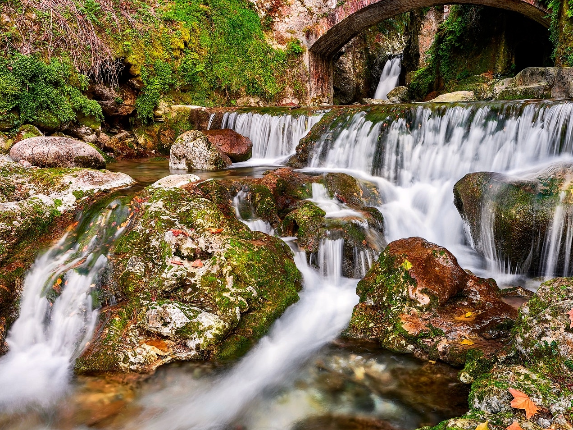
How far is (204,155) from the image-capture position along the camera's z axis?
7765mm

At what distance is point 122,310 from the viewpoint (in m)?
3.44

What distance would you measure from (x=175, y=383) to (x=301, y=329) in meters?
1.12

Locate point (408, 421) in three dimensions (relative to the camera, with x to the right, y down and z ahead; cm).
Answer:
(77, 131, 230)

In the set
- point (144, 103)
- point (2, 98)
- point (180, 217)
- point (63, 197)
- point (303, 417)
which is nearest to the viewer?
point (303, 417)

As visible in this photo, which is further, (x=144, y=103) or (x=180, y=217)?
(x=144, y=103)

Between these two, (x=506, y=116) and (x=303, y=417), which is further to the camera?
(x=506, y=116)

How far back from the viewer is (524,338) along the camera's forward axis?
2.07 m

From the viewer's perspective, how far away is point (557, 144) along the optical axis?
15.9 feet

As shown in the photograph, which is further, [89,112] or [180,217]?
[89,112]

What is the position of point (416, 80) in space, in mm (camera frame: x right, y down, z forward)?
(5652, -5798, 16010)

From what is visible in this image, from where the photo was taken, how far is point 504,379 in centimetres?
191

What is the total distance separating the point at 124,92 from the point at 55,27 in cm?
175

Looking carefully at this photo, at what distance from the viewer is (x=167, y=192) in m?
4.25

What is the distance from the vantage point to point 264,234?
4232 mm

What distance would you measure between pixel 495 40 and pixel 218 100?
984 cm

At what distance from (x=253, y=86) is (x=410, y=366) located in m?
11.7

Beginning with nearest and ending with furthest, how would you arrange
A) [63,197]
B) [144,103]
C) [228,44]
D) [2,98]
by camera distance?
[63,197] < [2,98] < [144,103] < [228,44]

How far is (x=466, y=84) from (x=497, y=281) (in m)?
11.2

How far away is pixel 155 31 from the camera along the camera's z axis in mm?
11040

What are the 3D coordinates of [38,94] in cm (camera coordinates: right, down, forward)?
(-480, -236, 848)

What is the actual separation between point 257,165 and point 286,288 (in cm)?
473

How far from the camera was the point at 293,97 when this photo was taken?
547 inches
